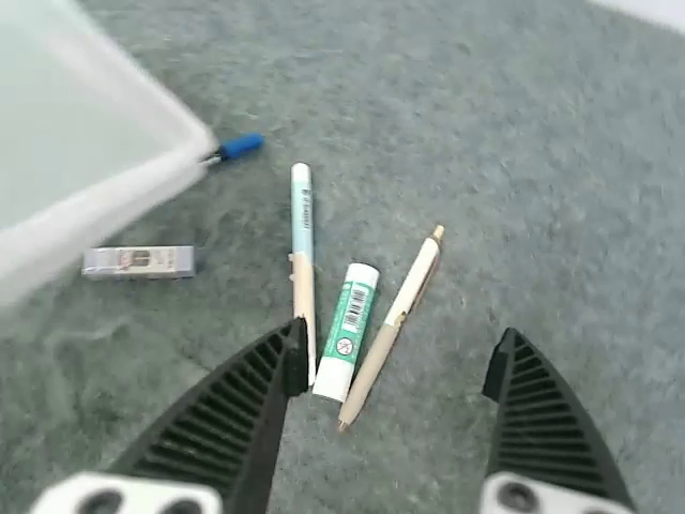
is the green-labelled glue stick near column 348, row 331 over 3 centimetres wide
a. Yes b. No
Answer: b. No
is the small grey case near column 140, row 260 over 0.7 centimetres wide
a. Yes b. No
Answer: a. Yes
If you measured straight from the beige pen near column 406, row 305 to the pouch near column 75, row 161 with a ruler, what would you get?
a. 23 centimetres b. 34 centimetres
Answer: a. 23 centimetres
